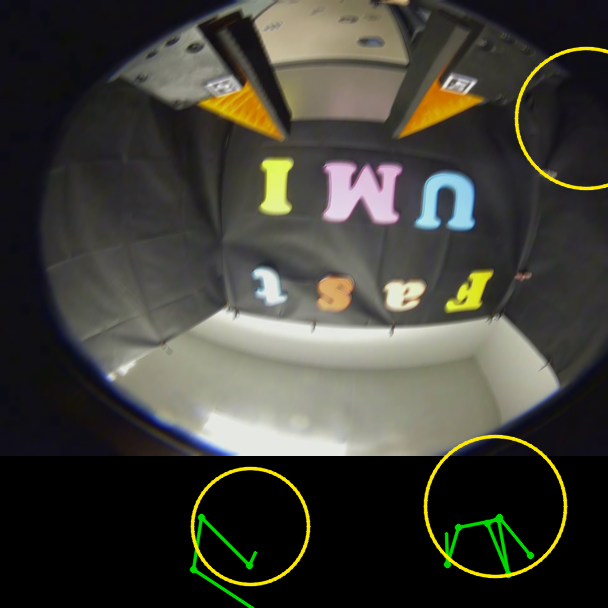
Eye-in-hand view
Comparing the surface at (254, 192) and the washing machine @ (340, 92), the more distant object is the surface at (254, 192).
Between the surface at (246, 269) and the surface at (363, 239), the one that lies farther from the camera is the surface at (246, 269).
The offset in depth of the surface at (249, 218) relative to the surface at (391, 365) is -74.7 centimeters.
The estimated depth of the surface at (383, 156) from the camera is 82.3 centimeters.
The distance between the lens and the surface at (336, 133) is 84.1 centimeters.
